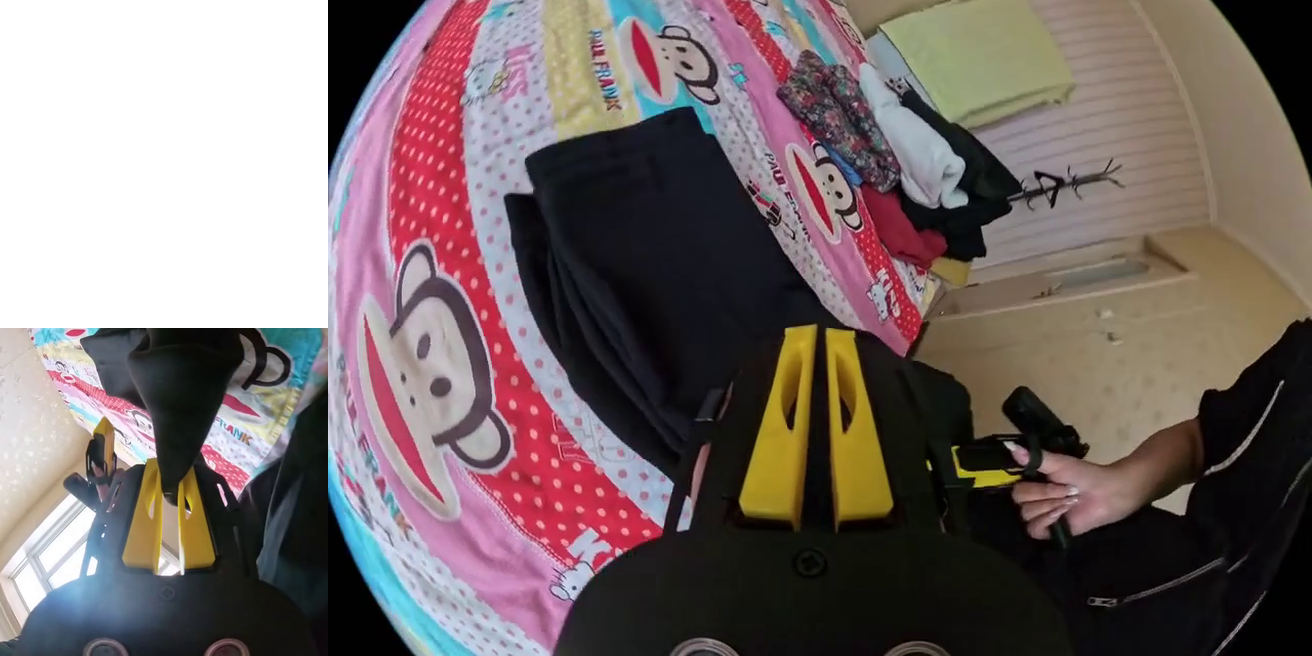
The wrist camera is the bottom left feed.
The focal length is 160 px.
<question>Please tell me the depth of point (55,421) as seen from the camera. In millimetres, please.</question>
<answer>1270</answer>
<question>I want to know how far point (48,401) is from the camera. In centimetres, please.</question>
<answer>108.5</answer>
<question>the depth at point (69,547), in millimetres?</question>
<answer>1688</answer>
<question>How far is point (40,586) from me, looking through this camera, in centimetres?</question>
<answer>152.0</answer>
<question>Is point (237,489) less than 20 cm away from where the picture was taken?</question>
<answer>No</answer>
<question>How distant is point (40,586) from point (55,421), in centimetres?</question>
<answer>191.5</answer>
